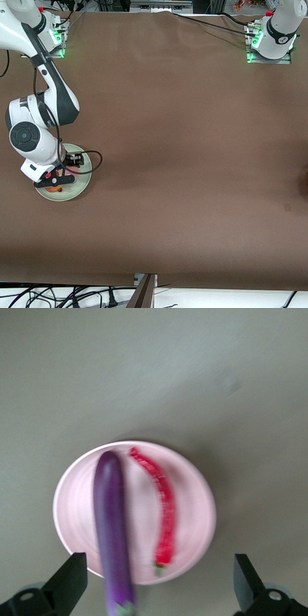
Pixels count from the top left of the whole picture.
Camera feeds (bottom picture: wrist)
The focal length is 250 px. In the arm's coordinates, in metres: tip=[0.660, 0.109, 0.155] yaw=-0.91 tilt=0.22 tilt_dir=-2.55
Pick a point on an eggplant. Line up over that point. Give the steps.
Eggplant: at (110, 526)
Going straight down, the gripper lands at: (170, 478)
Offset right in the image ≈ -0.068 m
Offset up in the image ≈ -0.042 m
Image right, in the arm's axes = (cos(yaw), sin(yaw)) = (cos(-0.91), sin(-0.91)) = (0.614, -0.790)
Image up, in the arm's axes = (-sin(yaw), cos(yaw)) = (0.790, 0.614)
Move = offset right × image right + offset up × image up = -0.068 × (0.614, -0.790) + (-0.042) × (0.790, 0.614) = (-0.075, 0.028) m
Target = tip + move = (0.660, 0.109) + (-0.075, 0.028) = (0.585, 0.137) m
Distance to move = √((-0.075)² + 0.028²) = 0.080 m
Lined up before moving (within 0.02 m)? 0.080 ≥ 0.02, so no
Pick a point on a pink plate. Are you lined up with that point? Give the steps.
Pink plate: at (194, 500)
Going straight down, the gripper lands at: (170, 478)
Offset right in the image ≈ 0.030 m
Offset up in the image ≈ -0.028 m
Image right, in the arm's axes = (cos(yaw), sin(yaw)) = (cos(-0.91), sin(-0.91)) = (0.614, -0.790)
Image up, in the arm's axes = (-sin(yaw), cos(yaw)) = (0.790, 0.614)
Move = offset right × image right + offset up × image up = 0.030 × (0.614, -0.790) + (-0.028) × (0.790, 0.614) = (-0.004, -0.041) m
Target = tip + move = (0.660, 0.109) + (-0.004, -0.041) = (0.656, 0.068) m
Distance to move = √((-0.004)² + (-0.041)²) = 0.041 m
Lined up (within 0.02 m)? 0.041 ≥ 0.02, so no
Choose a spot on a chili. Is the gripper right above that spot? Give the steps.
Chili: at (168, 514)
Going straight down, the gripper lands at: (170, 478)
Offset right in the image ≈ -0.003 m
Offset up in the image ≈ -0.043 m
Image right, in the arm's axes = (cos(yaw), sin(yaw)) = (cos(-0.91), sin(-0.91)) = (0.614, -0.790)
Image up, in the arm's axes = (-sin(yaw), cos(yaw)) = (0.790, 0.614)
Move = offset right × image right + offset up × image up = -0.003 × (0.614, -0.790) + (-0.043) × (0.790, 0.614) = (-0.036, -0.024) m
Target = tip + move = (0.660, 0.109) + (-0.036, -0.024) = (0.624, 0.085) m
Distance to move = √((-0.036)² + (-0.024)²) = 0.043 m
Lined up (within 0.02 m)? 0.043 ≥ 0.02, so no
